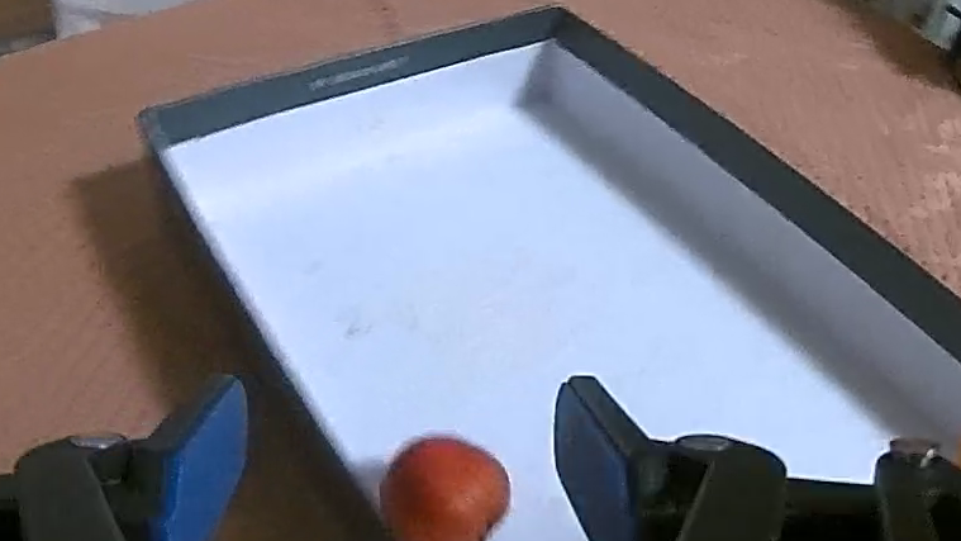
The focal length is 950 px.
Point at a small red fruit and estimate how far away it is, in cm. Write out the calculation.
Pixel: (442, 488)
Edge pixels: (391, 463), (489, 534)
Size in pixels = sqrt((489 - 391)^2 + (534 - 463)^2) = 121 px
True size: about 2.8 cm
Depth = focal length * true size / size in pixels = 950 * 2.8 / 121 = 22.0 cm
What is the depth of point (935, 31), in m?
1.08
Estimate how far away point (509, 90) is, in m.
0.38
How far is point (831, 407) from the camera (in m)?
0.26
